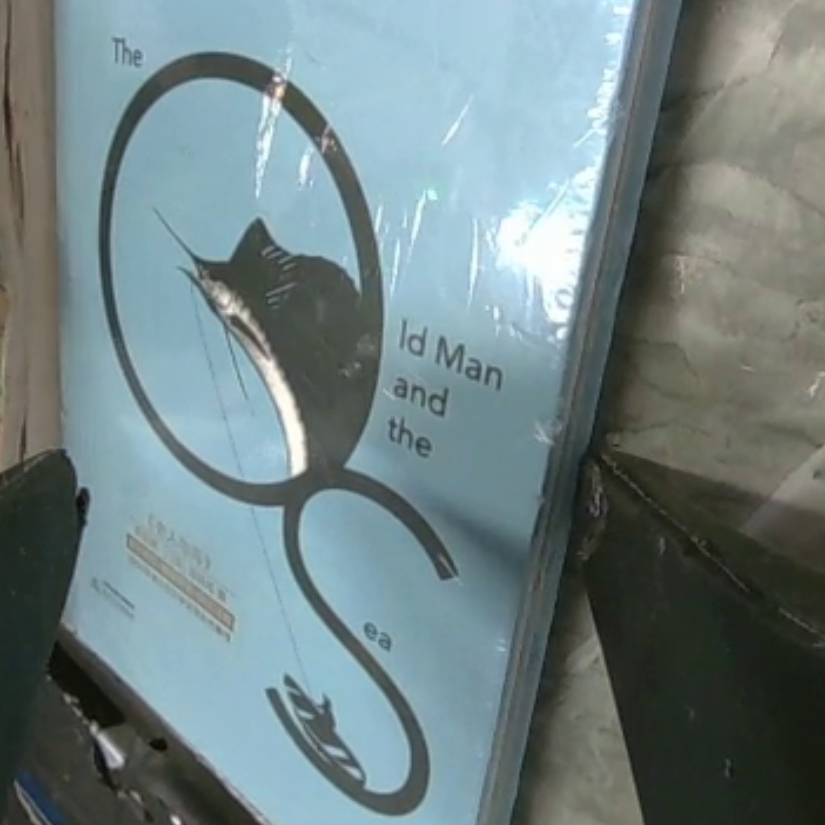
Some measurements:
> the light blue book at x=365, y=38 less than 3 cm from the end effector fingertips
no
